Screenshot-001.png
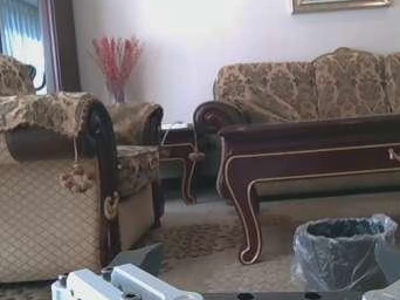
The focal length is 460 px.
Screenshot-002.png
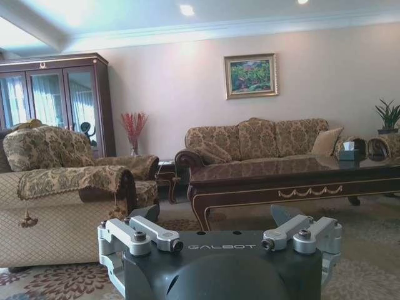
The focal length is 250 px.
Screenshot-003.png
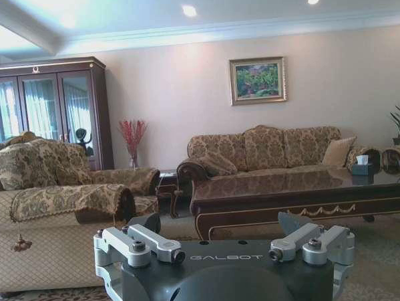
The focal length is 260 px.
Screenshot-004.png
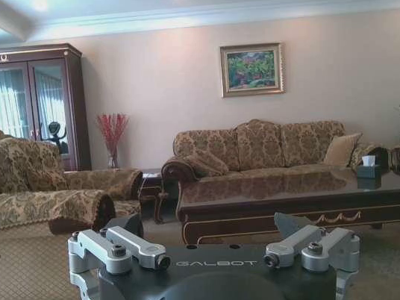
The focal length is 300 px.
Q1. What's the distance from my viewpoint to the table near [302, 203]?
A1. 5.7 ft

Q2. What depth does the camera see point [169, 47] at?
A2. 12.4 ft

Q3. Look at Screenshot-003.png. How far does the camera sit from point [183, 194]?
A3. 11.7 ft

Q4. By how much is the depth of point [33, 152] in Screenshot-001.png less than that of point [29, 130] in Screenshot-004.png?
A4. 6.4 ft

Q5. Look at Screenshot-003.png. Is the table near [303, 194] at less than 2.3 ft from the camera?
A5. no

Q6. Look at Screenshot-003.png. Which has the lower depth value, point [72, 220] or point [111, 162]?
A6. point [72, 220]

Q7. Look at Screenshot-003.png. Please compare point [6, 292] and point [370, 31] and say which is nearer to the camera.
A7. point [6, 292]

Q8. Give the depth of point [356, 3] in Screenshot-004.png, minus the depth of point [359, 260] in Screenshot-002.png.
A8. 7.6 ft

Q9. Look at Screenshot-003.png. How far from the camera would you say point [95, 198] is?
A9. 4.7 ft

